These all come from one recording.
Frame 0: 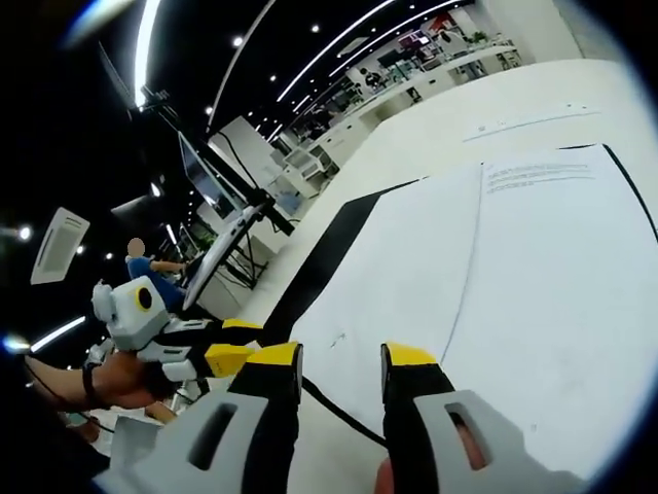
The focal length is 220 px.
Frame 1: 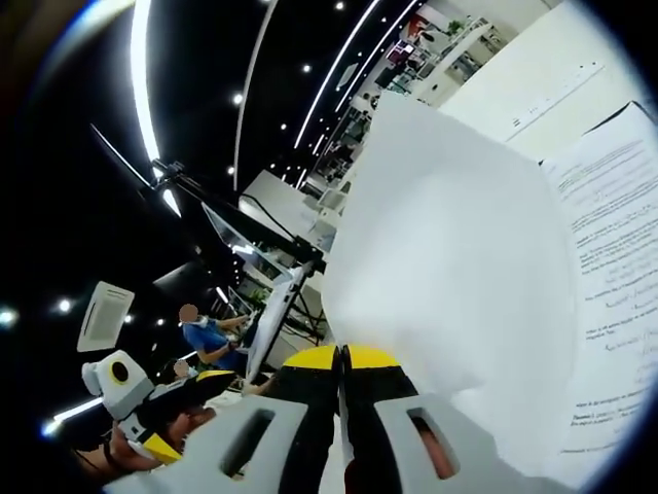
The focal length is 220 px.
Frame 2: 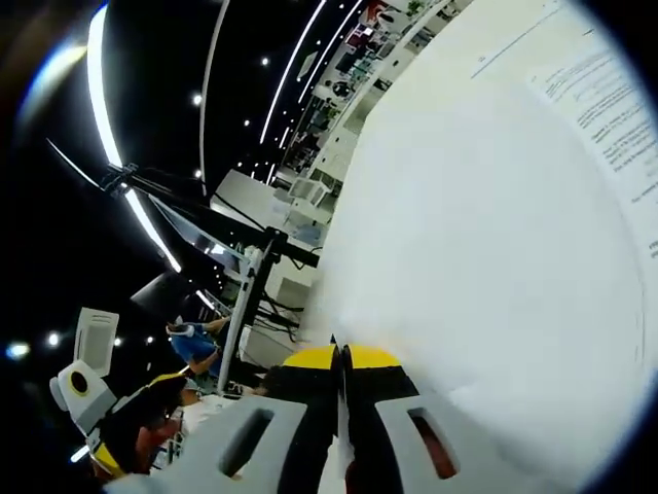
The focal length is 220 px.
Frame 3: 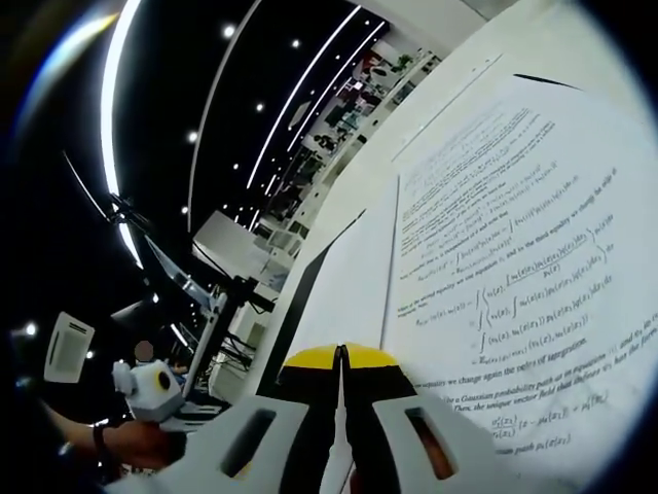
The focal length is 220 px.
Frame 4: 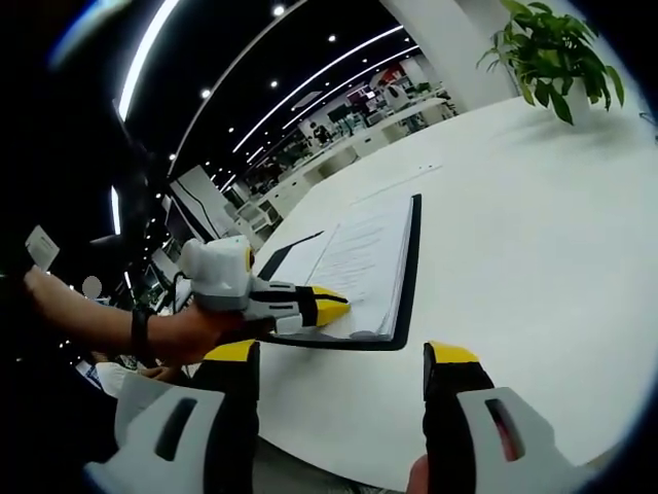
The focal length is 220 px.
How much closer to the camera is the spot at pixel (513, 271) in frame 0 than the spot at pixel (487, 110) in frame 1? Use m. 0.196 m
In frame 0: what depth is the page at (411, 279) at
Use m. 0.188 m
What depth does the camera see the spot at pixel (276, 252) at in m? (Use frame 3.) 3.497 m
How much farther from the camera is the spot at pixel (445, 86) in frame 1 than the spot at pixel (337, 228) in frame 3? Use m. 0.984 m
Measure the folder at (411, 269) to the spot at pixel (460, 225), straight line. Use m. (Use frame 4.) 0.097 m
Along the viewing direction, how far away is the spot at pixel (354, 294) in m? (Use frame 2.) 0.258 m
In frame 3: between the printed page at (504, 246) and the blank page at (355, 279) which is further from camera The blank page
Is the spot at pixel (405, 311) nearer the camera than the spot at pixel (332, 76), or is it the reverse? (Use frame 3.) The spot at pixel (405, 311)
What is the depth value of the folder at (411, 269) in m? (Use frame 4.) 0.271 m
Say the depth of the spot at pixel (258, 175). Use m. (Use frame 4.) 4.954 m
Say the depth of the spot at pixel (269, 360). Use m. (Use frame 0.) 0.076 m
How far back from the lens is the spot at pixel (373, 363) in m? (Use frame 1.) 0.090 m
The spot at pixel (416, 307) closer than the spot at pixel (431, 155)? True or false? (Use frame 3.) True
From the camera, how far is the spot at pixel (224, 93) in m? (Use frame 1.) 2.129 m
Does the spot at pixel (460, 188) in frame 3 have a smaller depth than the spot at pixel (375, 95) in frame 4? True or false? True
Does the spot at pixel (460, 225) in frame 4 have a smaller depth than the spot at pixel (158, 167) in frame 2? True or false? True
